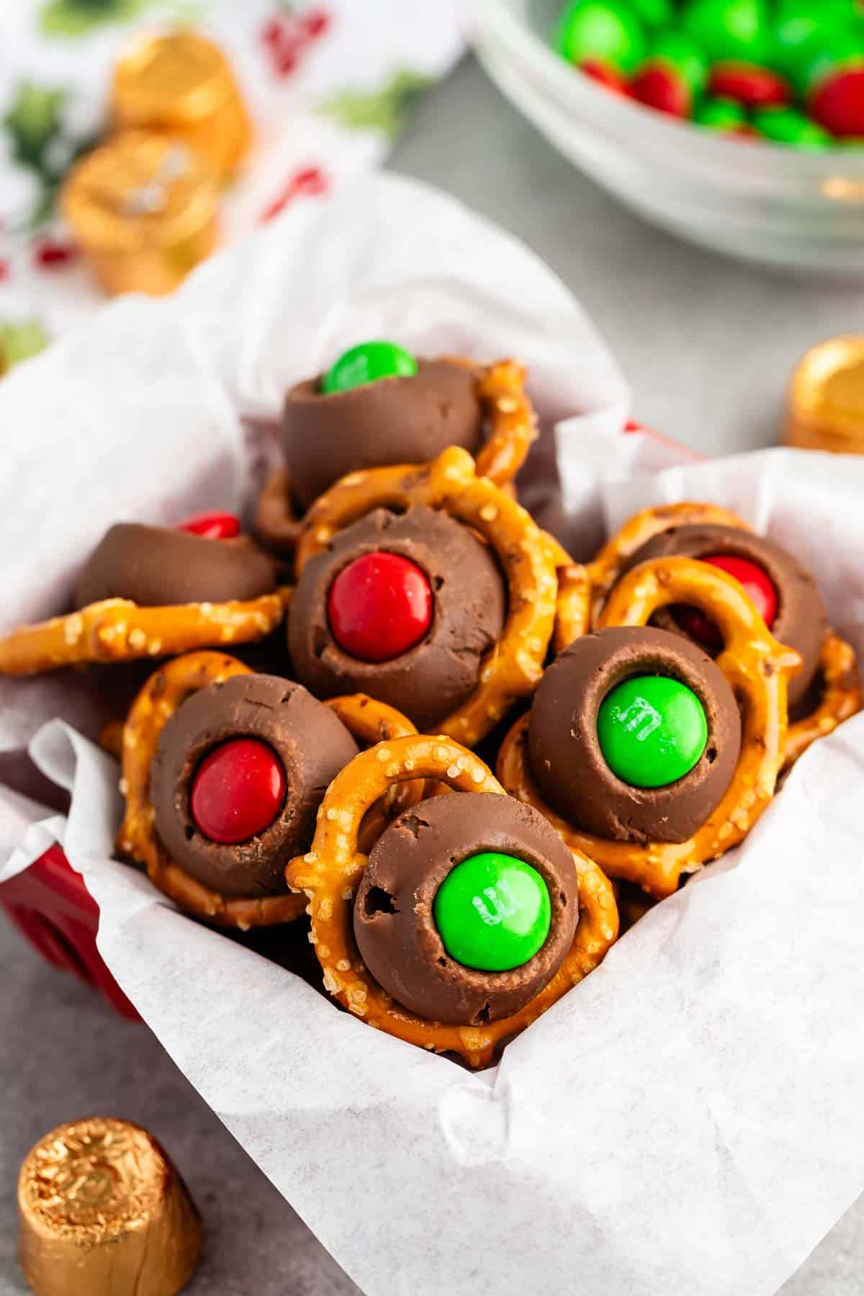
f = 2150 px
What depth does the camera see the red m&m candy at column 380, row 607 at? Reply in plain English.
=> That's 27.3 centimetres.
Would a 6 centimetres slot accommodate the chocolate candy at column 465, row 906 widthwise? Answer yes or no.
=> yes
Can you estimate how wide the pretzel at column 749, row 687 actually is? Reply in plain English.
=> 4.1 centimetres
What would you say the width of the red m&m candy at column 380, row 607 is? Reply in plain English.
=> 1.4 centimetres wide.
